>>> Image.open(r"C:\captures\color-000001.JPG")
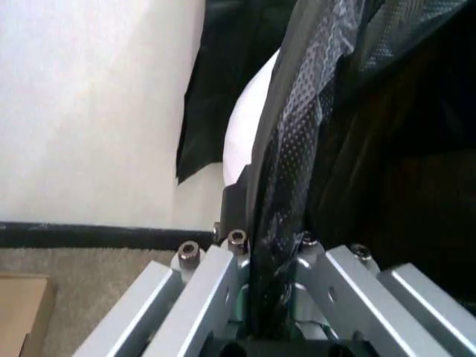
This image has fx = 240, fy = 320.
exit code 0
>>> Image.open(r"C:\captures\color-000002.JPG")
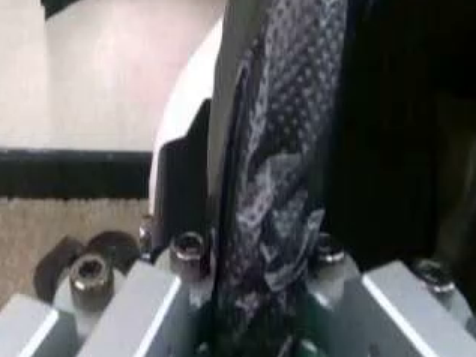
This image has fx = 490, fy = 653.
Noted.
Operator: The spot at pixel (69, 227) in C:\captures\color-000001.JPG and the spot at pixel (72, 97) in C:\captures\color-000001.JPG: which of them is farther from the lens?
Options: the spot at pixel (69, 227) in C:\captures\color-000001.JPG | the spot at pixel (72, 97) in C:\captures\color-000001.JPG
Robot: the spot at pixel (69, 227) in C:\captures\color-000001.JPG
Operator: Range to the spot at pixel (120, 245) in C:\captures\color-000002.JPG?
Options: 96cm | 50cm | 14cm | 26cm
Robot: 50cm
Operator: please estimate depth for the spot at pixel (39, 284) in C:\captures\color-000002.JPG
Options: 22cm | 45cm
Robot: 45cm
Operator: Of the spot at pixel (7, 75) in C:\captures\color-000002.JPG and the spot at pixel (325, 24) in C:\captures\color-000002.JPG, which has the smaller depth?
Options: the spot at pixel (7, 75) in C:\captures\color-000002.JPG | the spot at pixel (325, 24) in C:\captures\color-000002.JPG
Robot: the spot at pixel (325, 24) in C:\captures\color-000002.JPG
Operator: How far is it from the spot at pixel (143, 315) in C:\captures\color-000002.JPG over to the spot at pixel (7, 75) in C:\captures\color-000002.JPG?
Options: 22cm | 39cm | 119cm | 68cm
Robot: 39cm
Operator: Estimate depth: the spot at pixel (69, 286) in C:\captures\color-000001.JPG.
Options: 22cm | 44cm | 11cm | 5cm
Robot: 44cm
